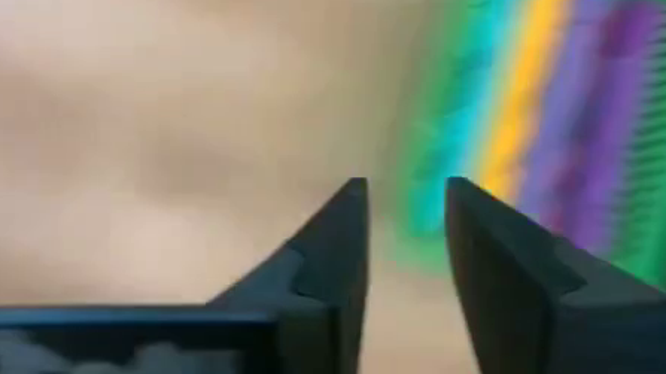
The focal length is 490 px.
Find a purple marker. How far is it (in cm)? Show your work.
Pixel: (638, 17)
Edges: (588, 119), (633, 129)
Apparent span = sqrt((633 - 588)^2 + (129 - 119)^2) = 46 px
True span: about 2.0 cm
Depth = focal length * true span / apparent span = 490 * 2.0 / 46 = 21.3 cm
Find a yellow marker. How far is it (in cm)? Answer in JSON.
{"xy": [546, 11], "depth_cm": 20.9}
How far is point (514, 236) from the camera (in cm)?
7.6
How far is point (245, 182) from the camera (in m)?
0.211
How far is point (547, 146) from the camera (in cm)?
21.5
